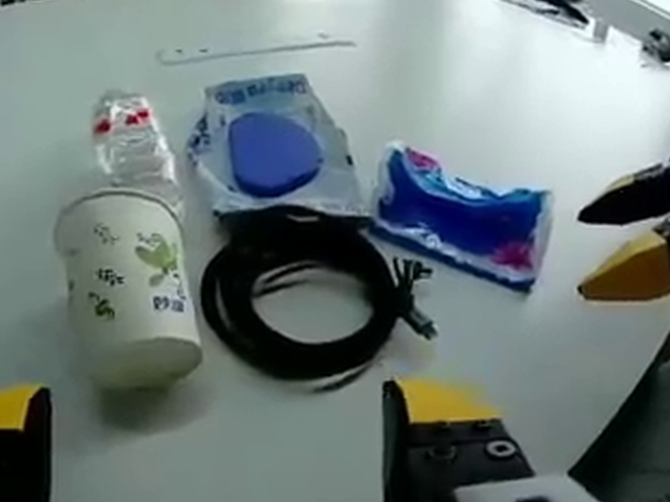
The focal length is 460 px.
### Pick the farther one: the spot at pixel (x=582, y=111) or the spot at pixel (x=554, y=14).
the spot at pixel (x=554, y=14)

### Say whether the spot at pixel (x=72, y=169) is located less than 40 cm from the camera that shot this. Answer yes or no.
yes

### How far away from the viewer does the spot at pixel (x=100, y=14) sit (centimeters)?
67.4 cm

